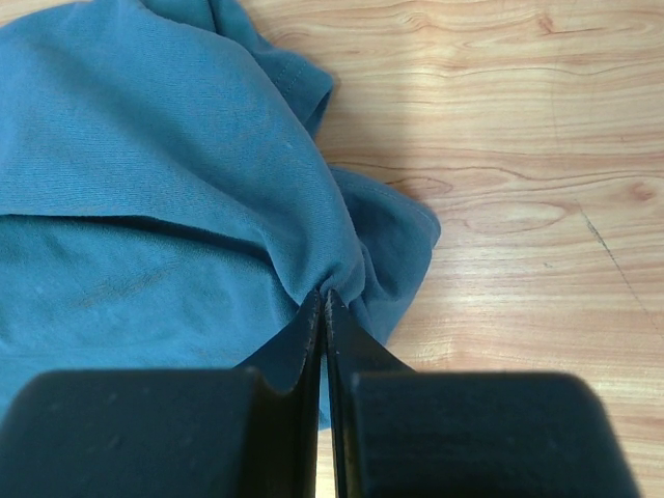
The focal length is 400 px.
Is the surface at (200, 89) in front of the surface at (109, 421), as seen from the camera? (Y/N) N
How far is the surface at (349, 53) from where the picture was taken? roughly 186 mm
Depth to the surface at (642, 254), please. roughly 178 mm
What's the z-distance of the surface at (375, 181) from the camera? roughly 188 mm
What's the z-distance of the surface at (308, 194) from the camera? roughly 164 mm
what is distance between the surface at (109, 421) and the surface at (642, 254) roughly 216 mm
